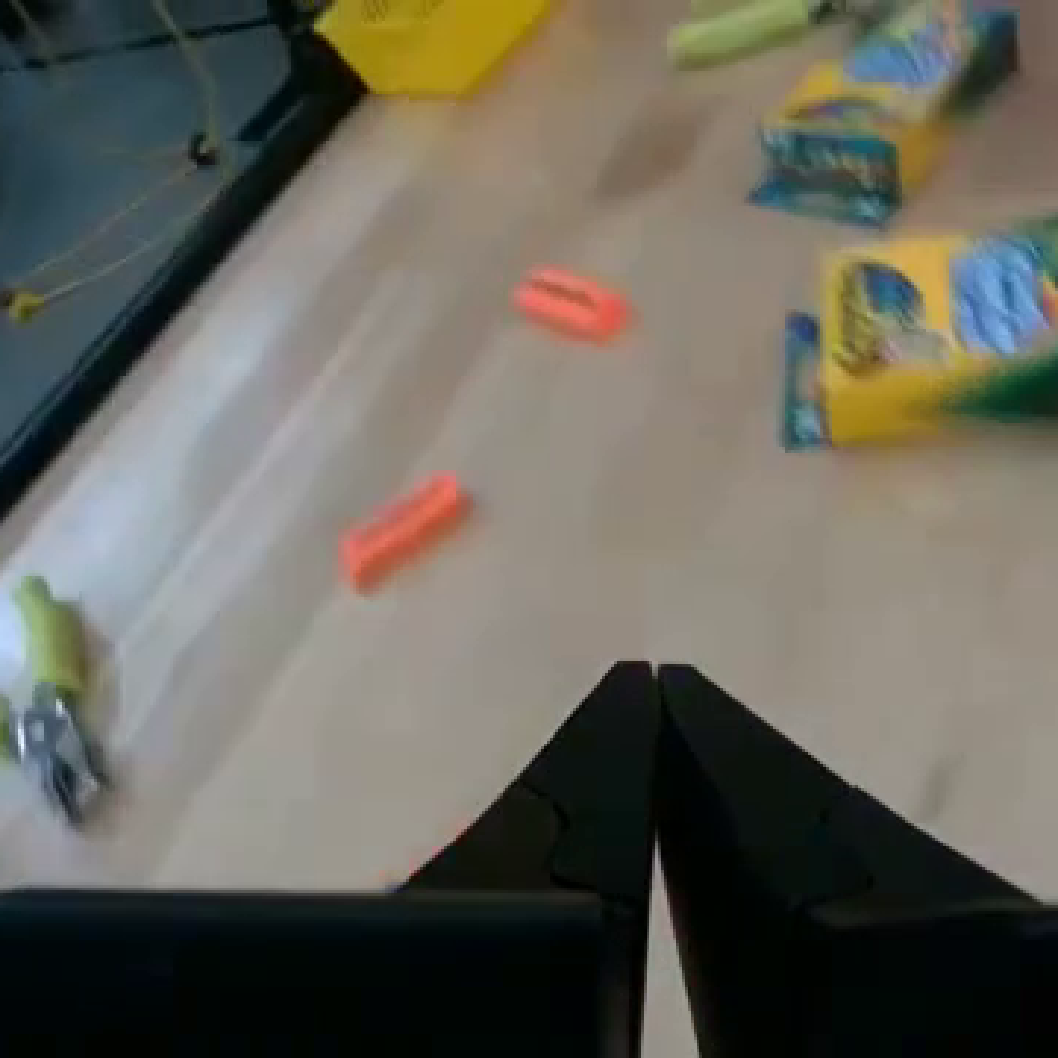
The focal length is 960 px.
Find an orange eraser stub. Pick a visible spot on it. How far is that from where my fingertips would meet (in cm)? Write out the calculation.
Where the fingertips would meet: at (646, 705), depth ≈ 11.0 cm
Orange eraser stub: at (421, 515), depth ≈ 37.8 cm
Ahead = object depth − fingertip depth = 37.8 − 11.0 = 26.8 cm
Right of the fingertips ≈ -6.4 cm
Down from the fingertips ≈ -2.8 cm
Distance = √(ahead² + right² + down²) = √(26.8² + (-6.4)² + (-2.8)²) = 27.7 cm
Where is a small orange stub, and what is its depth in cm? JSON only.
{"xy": [565, 298], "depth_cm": 43.1}
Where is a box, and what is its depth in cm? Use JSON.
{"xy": [977, 327], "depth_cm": 31.5}
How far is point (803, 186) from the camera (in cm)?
42.9
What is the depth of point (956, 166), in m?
0.407
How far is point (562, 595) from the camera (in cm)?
34.3
